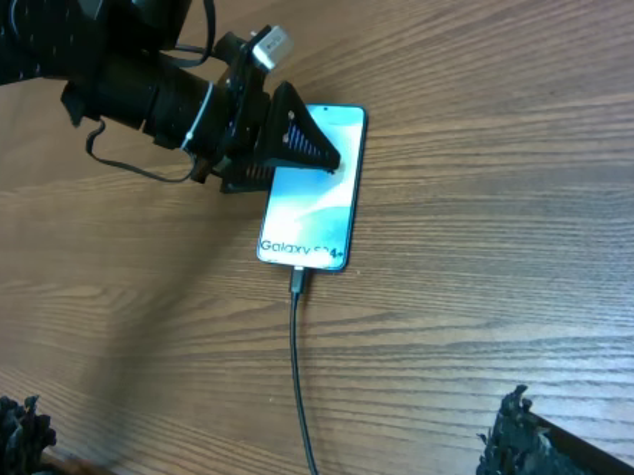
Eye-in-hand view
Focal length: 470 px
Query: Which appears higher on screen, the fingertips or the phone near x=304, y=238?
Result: In the frame, the phone near x=304, y=238 appears higher than the fingertips.
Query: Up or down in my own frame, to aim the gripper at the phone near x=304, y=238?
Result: You'd move down.
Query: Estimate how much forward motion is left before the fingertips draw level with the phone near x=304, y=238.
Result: 11.7 inches in the pointing direction.
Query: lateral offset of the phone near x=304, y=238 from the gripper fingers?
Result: Looks like 1.2 inches to the right.
